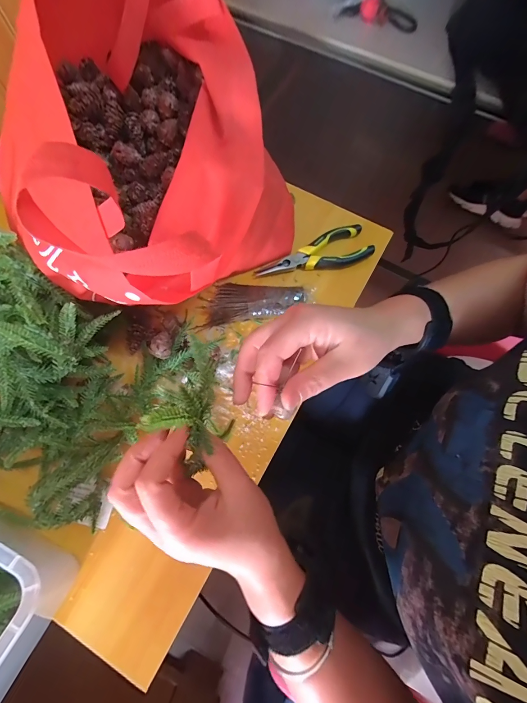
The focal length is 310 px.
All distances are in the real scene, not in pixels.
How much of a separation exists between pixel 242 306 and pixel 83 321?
0.580 feet

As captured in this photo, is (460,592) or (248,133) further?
(248,133)

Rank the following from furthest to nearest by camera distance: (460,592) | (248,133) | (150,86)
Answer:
(150,86), (248,133), (460,592)

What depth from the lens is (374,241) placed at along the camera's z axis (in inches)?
17.92

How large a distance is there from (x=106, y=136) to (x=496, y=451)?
50.5 cm

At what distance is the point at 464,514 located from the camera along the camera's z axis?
0.639 ft

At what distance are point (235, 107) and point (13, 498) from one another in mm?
485

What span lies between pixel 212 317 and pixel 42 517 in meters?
0.264

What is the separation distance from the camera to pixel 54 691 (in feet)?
1.544

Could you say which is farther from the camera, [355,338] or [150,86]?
[150,86]

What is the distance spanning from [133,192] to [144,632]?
478 millimetres

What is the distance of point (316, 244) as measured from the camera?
0.427 m

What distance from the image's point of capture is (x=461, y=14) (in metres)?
0.482

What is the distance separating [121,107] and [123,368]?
31.6 centimetres

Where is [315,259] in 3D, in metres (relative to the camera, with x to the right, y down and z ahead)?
(0.069, -0.122, 0.417)

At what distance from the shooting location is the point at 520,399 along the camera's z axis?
0.650ft

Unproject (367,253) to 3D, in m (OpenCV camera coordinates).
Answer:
(0.142, -0.133, 0.425)

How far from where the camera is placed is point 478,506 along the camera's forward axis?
0.193 meters

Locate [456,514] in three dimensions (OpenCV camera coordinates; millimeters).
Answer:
(122, 103, 197)

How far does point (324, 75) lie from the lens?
0.530 meters

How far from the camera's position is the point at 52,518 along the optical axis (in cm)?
30.0

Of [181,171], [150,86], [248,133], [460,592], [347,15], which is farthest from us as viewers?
[347,15]

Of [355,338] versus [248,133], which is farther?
[248,133]
